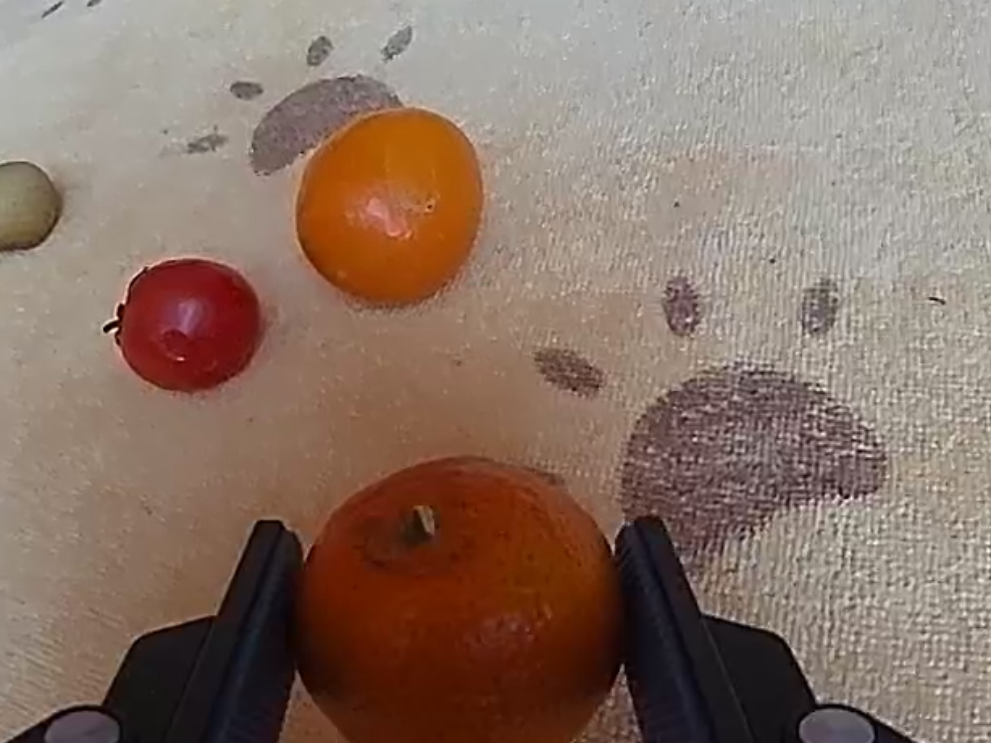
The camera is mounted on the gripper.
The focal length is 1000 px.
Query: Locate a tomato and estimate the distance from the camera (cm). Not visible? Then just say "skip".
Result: (186, 322), 19.7cm
